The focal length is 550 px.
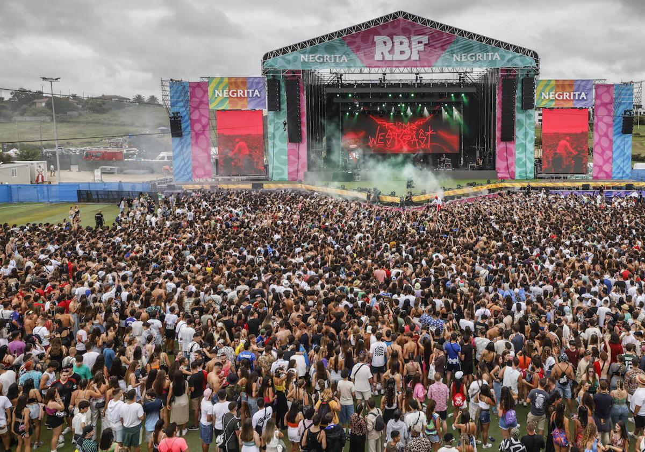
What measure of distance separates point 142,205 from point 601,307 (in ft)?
71.7

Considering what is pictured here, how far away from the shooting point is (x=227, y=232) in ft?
63.0

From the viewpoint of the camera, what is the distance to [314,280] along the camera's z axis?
12.6 m

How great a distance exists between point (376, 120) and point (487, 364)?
35532 millimetres

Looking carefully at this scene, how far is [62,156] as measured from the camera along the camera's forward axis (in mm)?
70250

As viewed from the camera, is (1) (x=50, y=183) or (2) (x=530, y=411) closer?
(2) (x=530, y=411)

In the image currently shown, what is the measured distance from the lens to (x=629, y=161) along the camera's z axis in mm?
42312

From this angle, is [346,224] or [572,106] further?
[572,106]

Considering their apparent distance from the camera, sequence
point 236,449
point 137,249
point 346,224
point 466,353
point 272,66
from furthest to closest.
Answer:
point 272,66
point 346,224
point 137,249
point 466,353
point 236,449

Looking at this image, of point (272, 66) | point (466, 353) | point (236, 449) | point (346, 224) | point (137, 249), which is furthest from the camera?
point (272, 66)

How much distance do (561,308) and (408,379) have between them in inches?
161

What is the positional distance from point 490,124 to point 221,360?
126ft

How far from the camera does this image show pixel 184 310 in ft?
37.6

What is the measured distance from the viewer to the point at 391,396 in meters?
7.43

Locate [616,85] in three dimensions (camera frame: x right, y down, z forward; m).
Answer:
(22.09, -10.51, 41.25)

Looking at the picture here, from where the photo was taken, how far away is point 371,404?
274 inches

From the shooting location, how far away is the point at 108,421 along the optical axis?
721 centimetres

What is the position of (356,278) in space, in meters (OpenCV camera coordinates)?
(0.80, 1.23, 12.88)

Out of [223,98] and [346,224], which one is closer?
[346,224]

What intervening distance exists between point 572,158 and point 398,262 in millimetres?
32704

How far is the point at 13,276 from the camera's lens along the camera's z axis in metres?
14.0

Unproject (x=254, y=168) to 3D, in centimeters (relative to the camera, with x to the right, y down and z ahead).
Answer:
(-525, -442, 4244)

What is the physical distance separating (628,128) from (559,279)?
114ft
